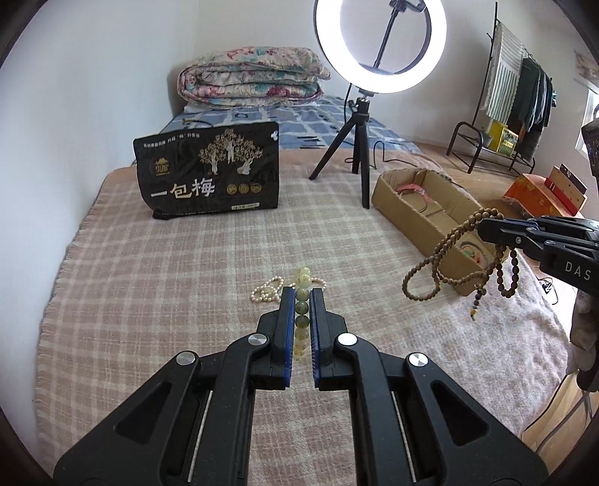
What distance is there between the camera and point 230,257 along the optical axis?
0.308 meters

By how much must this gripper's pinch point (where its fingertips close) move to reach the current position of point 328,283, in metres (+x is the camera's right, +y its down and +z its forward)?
(0.037, 0.026, 0.160)

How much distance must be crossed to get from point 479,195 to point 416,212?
1437 mm

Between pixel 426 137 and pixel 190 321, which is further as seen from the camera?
pixel 426 137

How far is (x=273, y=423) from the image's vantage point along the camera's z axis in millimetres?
167

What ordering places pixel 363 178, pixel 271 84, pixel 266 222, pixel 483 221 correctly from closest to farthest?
1. pixel 483 221
2. pixel 266 222
3. pixel 363 178
4. pixel 271 84

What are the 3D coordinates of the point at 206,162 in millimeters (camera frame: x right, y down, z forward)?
(-144, -114, 324)

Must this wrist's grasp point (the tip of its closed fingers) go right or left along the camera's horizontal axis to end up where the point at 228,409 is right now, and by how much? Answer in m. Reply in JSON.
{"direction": "left", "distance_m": 0.019}

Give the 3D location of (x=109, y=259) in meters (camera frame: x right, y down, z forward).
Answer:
(-0.303, 0.038, 0.274)

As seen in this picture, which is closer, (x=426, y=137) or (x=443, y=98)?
(x=443, y=98)

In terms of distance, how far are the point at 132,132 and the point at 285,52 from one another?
76.0 centimetres

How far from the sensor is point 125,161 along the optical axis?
0.522 m

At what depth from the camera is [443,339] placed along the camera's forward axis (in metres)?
0.234

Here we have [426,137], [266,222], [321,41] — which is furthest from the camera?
[426,137]

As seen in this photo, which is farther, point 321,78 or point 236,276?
point 321,78

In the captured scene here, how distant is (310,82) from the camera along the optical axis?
0.958 metres

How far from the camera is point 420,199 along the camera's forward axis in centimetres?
45.2

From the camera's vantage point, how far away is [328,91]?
144.2 cm

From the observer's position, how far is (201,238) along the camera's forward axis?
1.079 feet

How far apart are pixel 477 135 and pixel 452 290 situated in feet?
6.965

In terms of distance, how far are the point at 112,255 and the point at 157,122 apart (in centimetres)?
73.6

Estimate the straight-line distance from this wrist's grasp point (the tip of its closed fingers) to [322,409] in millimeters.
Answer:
147

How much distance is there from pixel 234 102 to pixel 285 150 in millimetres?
627

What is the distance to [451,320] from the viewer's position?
0.824ft

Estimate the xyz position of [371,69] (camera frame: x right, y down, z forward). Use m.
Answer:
(0.114, -0.267, 0.286)

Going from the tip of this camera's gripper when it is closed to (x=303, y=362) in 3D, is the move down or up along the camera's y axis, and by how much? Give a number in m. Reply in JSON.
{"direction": "down", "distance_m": 0.098}

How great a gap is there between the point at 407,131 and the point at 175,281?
2115mm
